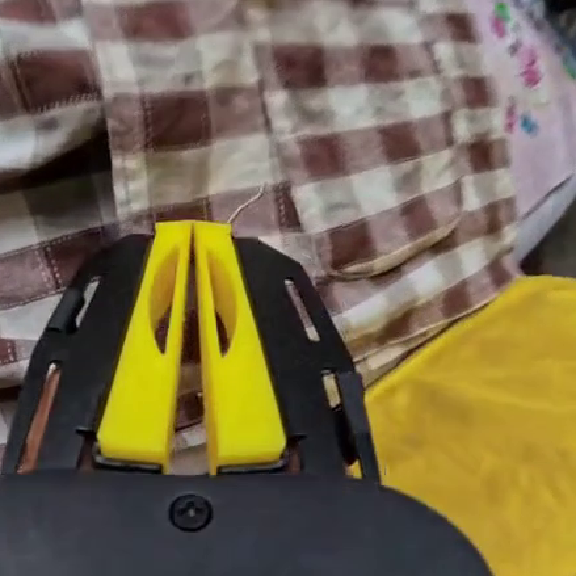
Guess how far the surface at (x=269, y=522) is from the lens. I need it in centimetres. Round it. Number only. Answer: 5
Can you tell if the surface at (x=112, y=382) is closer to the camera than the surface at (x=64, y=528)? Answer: no
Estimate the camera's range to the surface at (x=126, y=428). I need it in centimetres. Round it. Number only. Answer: 6
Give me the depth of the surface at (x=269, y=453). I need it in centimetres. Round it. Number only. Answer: 7
